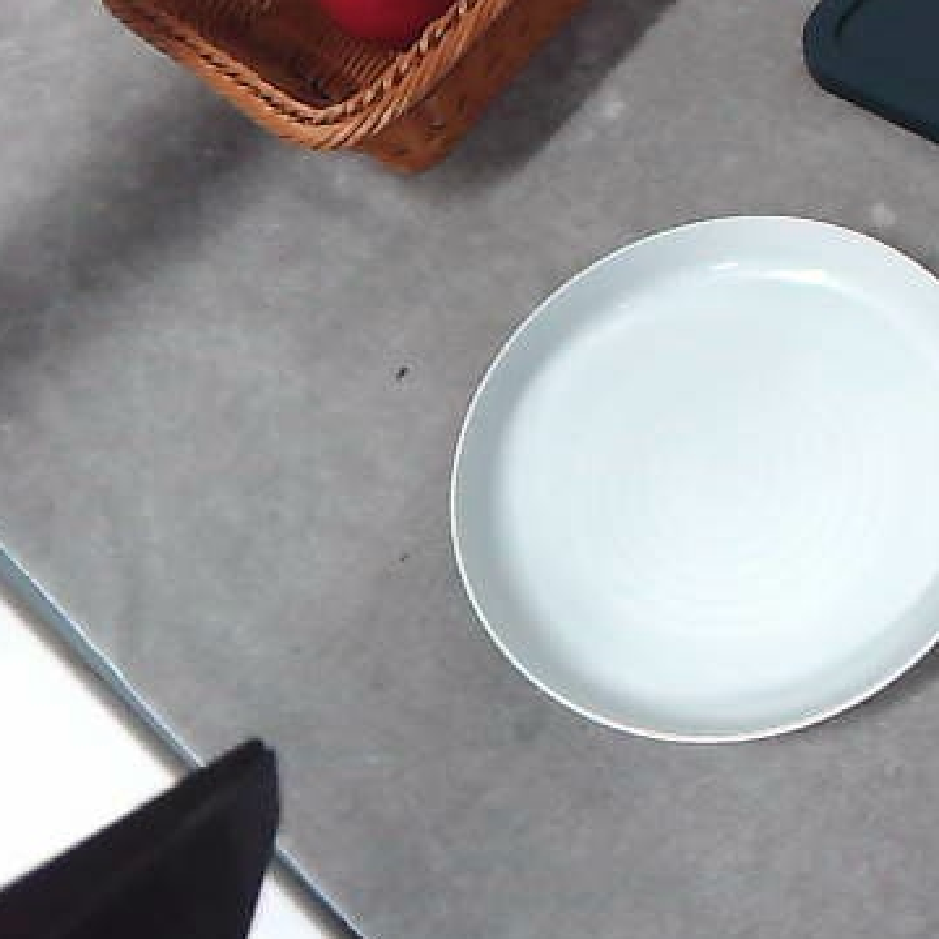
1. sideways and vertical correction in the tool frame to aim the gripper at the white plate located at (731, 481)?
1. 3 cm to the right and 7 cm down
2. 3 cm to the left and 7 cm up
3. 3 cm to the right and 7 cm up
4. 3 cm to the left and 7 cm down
1
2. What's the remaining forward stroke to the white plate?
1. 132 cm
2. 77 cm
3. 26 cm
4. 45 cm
3
